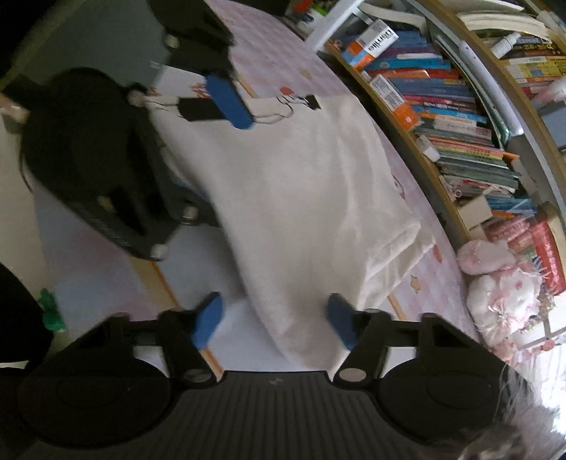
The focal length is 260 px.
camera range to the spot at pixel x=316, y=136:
11.1 in
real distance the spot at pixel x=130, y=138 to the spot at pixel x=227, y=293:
4.5 in
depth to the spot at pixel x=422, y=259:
14.1 in
